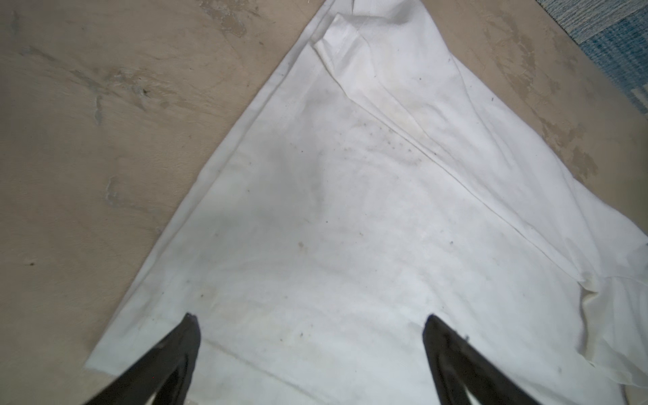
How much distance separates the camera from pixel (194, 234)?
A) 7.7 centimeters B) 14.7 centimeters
B

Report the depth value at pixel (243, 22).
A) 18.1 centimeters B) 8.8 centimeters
A

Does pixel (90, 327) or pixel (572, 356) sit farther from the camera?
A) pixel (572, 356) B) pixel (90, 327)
A

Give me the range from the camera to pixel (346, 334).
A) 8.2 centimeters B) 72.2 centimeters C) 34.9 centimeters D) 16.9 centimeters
D

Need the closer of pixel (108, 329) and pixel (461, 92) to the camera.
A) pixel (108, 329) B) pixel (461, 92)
A

